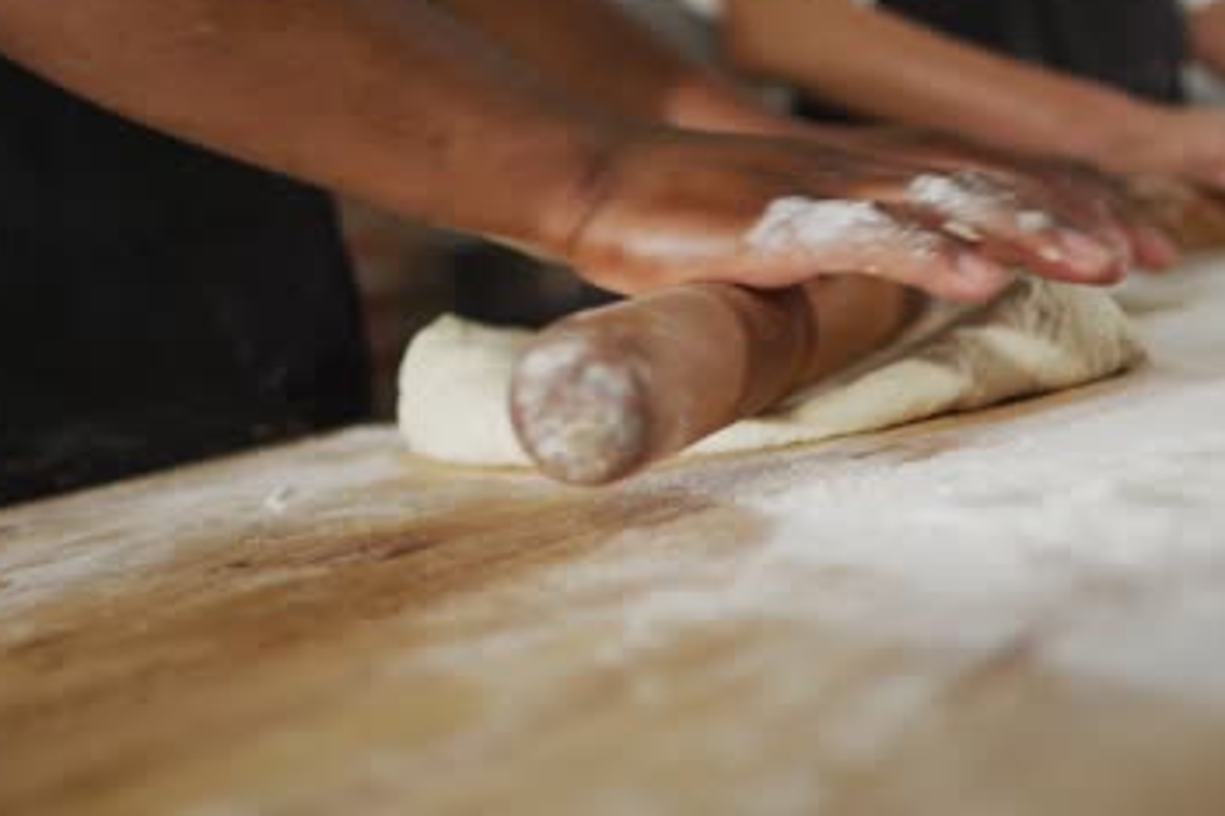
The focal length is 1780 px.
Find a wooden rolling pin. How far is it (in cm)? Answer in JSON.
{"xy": [687, 369], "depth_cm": 51.3}
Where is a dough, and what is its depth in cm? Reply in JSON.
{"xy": [827, 411], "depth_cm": 61.6}
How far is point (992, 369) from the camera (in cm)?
64.0
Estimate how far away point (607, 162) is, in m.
0.636
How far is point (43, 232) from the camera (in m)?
0.777
